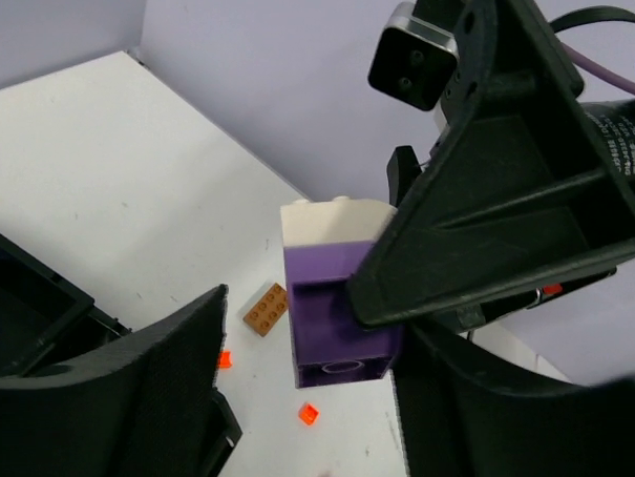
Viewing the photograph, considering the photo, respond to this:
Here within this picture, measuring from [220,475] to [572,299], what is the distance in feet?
1.78

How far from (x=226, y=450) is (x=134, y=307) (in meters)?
0.17

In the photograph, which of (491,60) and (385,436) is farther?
(385,436)

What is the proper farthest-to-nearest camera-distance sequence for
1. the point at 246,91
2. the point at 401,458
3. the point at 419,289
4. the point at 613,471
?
1. the point at 246,91
2. the point at 401,458
3. the point at 419,289
4. the point at 613,471

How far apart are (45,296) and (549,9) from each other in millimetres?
554

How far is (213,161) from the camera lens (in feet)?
1.95

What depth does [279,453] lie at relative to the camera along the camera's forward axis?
16.42 inches

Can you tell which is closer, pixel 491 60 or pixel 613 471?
pixel 613 471

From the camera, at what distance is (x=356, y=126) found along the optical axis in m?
0.58

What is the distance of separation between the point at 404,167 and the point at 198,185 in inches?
15.96

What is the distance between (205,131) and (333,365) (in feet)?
1.84

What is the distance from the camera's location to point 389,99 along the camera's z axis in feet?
1.78

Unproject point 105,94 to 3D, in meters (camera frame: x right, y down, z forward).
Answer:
(-0.293, -0.200, 0.569)

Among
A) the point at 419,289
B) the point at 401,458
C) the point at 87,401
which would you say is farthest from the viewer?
the point at 401,458

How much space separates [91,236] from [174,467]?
0.41 meters

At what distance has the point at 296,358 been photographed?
11.5 cm

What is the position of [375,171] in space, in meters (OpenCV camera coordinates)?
(0.086, -0.099, 0.615)

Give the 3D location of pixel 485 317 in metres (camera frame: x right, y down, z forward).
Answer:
(0.076, 0.036, 0.184)

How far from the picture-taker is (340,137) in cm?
60.5

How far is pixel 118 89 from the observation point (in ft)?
1.91

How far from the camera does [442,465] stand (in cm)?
8.0

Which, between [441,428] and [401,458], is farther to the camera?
[401,458]

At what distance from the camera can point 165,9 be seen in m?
0.60
